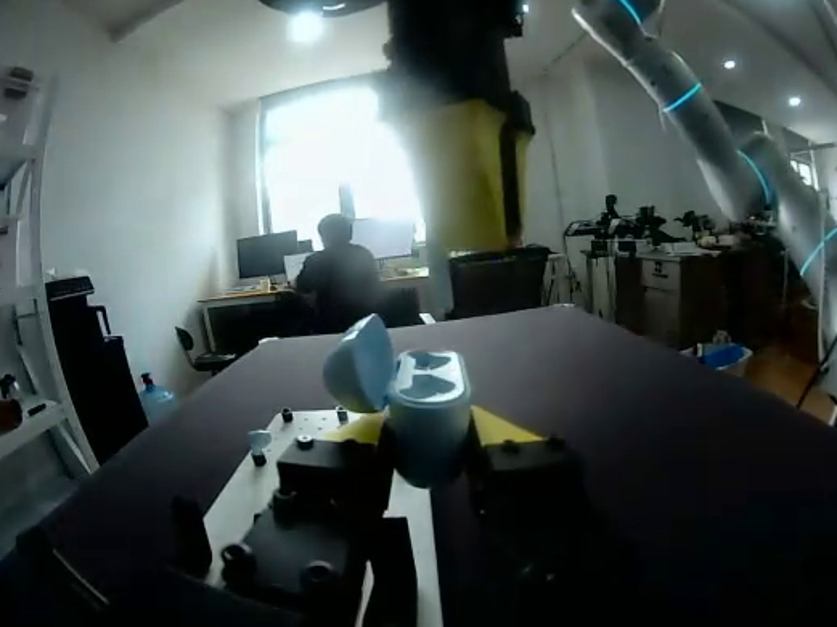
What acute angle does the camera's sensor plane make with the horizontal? Approx. 79 deg
